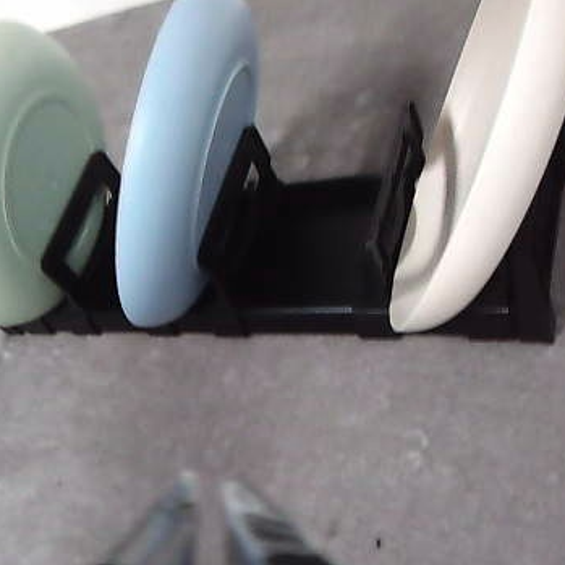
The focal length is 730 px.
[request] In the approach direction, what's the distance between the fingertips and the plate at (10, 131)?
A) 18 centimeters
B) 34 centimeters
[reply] B
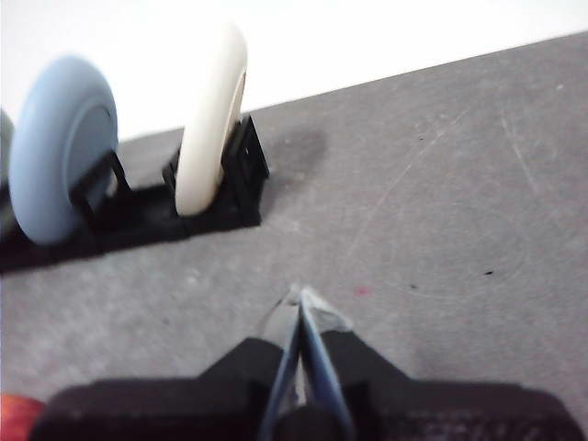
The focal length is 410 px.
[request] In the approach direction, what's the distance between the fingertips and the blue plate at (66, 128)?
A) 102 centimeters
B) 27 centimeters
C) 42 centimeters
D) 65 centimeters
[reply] B
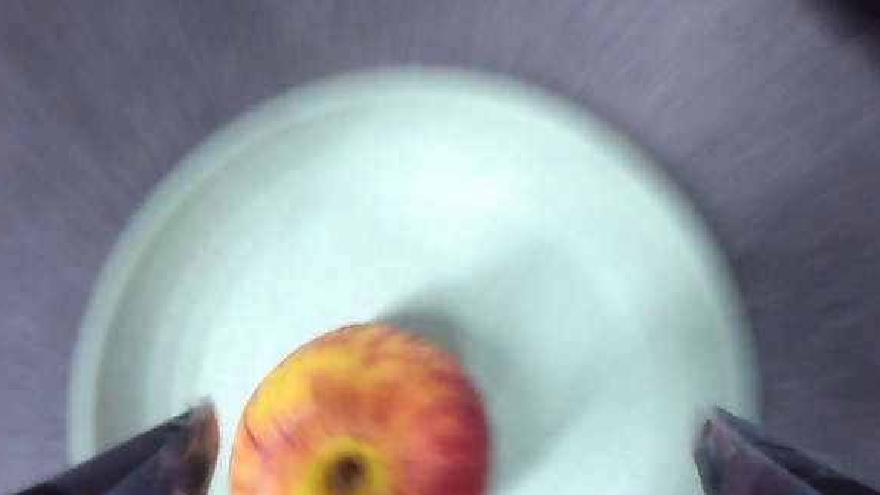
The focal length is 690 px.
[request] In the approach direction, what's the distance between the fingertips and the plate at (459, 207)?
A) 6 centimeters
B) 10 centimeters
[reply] B
